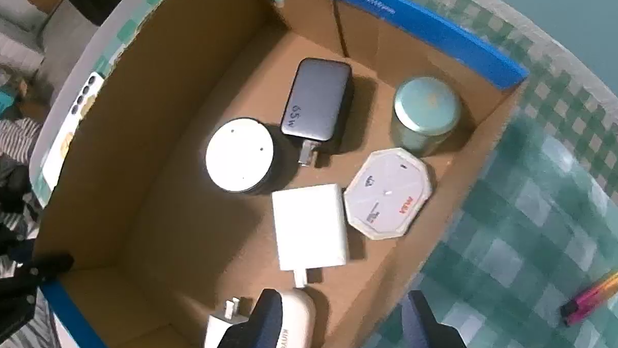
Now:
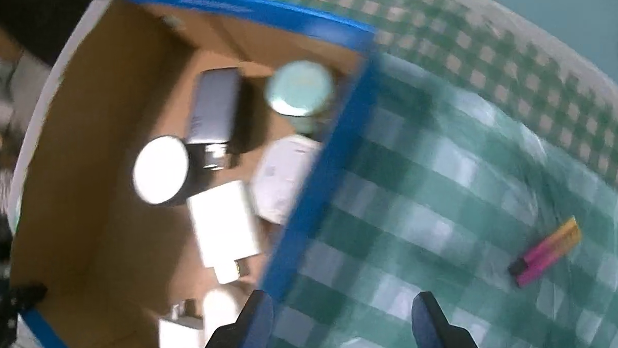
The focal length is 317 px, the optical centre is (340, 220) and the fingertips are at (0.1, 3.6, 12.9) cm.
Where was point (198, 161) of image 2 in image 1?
[284, 154]
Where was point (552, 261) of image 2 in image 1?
[596, 306]
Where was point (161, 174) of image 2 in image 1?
[241, 160]
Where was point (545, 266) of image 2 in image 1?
[590, 310]
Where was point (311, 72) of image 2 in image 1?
[439, 91]
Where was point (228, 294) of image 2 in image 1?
[298, 300]
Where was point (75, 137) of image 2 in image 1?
[141, 99]
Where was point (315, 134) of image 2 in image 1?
[420, 152]
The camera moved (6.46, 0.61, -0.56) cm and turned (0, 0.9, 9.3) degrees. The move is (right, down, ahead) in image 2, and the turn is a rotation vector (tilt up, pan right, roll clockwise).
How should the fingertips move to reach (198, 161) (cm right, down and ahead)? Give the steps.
Match in image 1: (284, 154)
Lens distortion: too large to triangulate
Depth ≈ 24.9 cm
Right of the camera ≈ -12.2 cm
Down from the camera ≈ -5.0 cm
Offset = (right, down, depth) - fingertips = (-12.2, -5.0, 24.9) - (0.1, 3.6, 12.9) = (-12.3, -8.6, 12.0) cm
Between the fingers? no
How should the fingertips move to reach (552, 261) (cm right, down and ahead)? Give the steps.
Match in image 1: (596, 306)
Lens distortion: too large to triangulate
Depth ≈ 22.2 cm
Right of the camera ≈ 17.9 cm
Down from the camera ≈ 3.5 cm
Offset = (right, down, depth) - fingertips = (17.9, 3.5, 22.2) - (0.1, 3.6, 12.9) = (17.8, -0.1, 9.3) cm
Between the fingers? no
